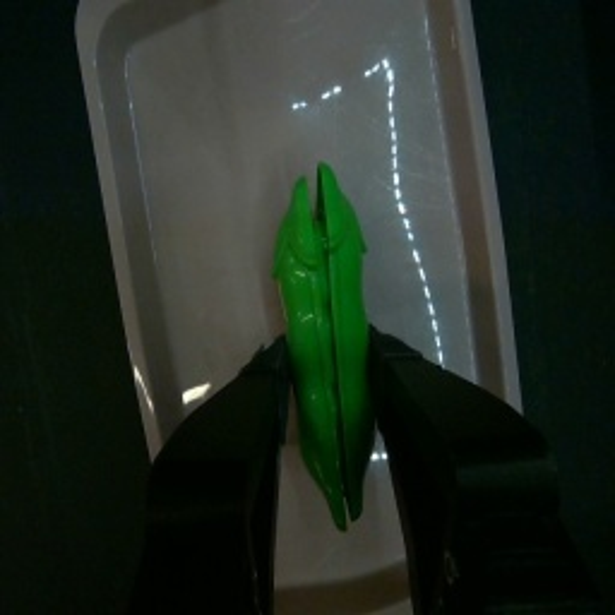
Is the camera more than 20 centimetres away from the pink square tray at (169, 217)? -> nope
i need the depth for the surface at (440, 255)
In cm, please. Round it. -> ~15 centimetres
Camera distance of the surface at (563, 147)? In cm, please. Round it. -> ~15 centimetres
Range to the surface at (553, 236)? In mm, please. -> ~153 millimetres
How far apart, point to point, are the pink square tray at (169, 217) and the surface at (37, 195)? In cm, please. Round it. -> ~6 centimetres
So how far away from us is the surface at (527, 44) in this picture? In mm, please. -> ~149 millimetres
